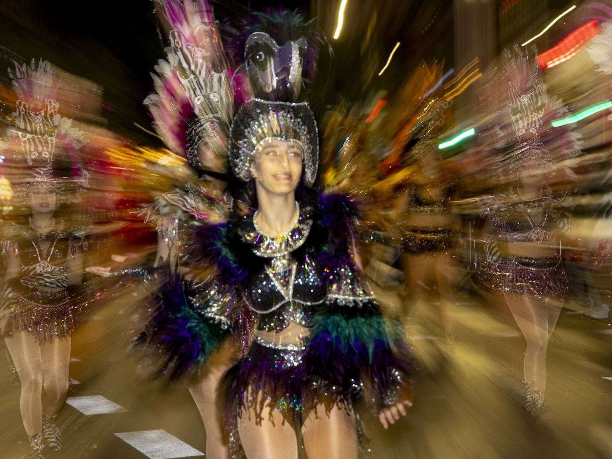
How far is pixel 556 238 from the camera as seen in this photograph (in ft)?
17.3

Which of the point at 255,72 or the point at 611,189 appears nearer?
the point at 255,72

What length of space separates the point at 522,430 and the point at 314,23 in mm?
3460

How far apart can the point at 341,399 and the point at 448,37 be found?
872 inches

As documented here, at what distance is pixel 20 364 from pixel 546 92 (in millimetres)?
4622

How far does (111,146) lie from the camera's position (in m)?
6.85

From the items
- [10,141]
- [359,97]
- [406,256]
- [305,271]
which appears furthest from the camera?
[359,97]

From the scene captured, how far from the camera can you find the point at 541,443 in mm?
4797

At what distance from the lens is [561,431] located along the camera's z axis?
5041 mm

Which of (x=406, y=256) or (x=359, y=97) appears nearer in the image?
(x=406, y=256)

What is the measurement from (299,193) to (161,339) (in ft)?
3.12

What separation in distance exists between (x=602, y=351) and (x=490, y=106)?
12.3 feet

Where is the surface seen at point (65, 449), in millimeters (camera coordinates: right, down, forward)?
(-1782, 1632, 4957)

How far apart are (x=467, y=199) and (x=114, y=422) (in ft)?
16.4

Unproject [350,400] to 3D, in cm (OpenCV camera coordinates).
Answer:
(18, 70, 275)

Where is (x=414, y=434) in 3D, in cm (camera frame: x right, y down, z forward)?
(83, 157, 517)

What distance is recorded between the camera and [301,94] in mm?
3166

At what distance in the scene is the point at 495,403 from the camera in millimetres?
5918

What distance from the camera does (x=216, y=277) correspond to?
122 inches

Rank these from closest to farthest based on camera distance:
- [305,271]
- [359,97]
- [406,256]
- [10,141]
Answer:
1. [305,271]
2. [10,141]
3. [406,256]
4. [359,97]

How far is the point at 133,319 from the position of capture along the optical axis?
3.23m

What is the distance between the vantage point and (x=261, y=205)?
3217 mm

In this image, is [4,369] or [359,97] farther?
[359,97]
